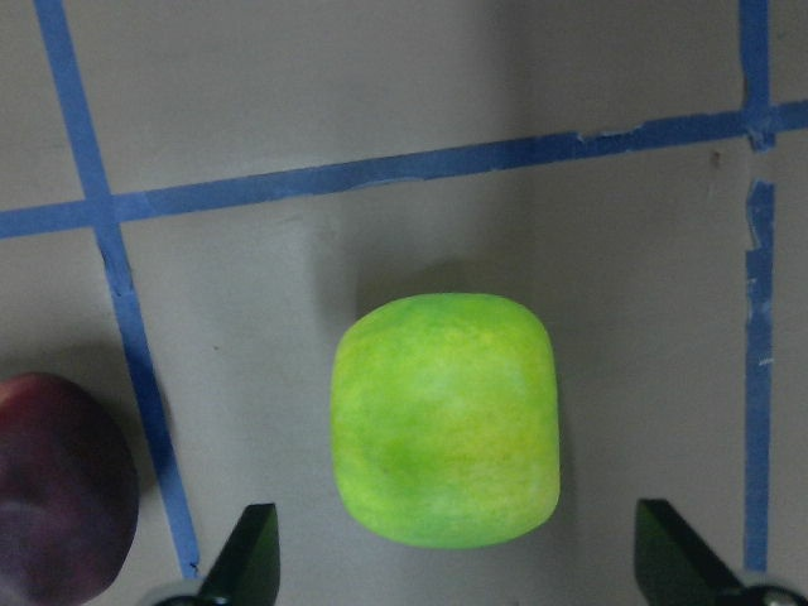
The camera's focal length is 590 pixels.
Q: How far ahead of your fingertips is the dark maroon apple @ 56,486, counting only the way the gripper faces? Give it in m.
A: ~0.027 meters
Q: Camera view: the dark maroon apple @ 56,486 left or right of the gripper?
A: left
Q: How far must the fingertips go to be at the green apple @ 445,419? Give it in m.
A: ~0.027 meters
